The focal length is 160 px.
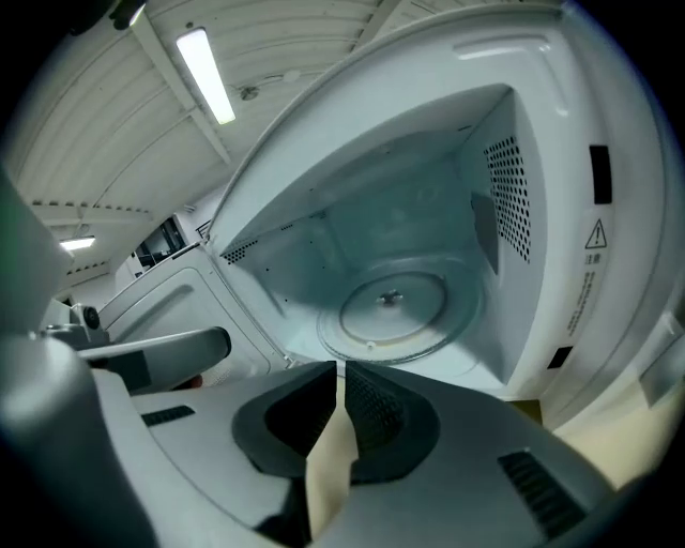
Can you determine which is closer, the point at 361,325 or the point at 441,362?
the point at 441,362

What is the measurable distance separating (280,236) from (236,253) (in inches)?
3.53

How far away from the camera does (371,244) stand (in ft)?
1.204

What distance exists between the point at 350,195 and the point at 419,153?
15.8cm

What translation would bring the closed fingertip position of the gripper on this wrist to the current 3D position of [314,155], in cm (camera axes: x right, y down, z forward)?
(-0.4, -10.9, -4.6)

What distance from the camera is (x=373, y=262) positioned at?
0.386 metres

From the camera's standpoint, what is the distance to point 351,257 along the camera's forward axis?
0.406 metres

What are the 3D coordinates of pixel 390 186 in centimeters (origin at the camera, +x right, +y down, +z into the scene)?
(9.9, -18.3, 28.0)

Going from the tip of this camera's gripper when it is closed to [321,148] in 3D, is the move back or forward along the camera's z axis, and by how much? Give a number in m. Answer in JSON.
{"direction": "back", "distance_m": 0.049}

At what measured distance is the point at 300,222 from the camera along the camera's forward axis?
1.005 ft

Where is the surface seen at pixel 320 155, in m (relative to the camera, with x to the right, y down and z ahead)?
(-0.008, -0.055, 0.060)

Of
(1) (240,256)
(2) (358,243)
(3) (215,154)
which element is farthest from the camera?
(3) (215,154)

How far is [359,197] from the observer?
32.2 cm

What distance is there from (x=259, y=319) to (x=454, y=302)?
27.4 centimetres

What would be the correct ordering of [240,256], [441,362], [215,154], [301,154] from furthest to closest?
1. [215,154]
2. [240,256]
3. [441,362]
4. [301,154]

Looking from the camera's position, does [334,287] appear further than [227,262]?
Yes

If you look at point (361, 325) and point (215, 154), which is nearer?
point (361, 325)

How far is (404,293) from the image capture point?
0.252 metres

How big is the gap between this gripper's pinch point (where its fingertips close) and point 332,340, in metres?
0.129

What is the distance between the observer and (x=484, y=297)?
158 millimetres

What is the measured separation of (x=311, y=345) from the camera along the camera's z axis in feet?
0.769

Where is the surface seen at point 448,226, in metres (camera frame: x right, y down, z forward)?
(0.205, -0.102, 0.261)

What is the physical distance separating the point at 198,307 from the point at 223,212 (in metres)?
0.132

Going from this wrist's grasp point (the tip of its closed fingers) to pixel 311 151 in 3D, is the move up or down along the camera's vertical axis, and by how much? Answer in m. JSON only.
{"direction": "up", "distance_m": 0.110}

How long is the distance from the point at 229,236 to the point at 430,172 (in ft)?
1.036

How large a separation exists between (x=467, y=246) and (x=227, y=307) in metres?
0.407

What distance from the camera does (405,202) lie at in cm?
28.4
